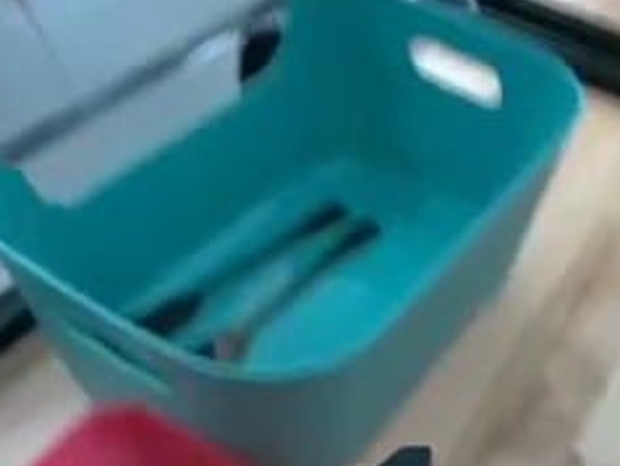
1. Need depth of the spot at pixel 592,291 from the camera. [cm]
It's roughly 49.7 centimetres from the lens.
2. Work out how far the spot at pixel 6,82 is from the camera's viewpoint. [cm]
Somewhere near 215.4 centimetres.
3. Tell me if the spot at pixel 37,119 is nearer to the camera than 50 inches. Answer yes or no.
no
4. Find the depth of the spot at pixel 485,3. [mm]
722 millimetres or so.
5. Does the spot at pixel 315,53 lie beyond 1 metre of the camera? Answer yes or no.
no
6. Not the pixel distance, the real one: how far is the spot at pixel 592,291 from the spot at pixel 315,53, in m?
About 0.218 metres.
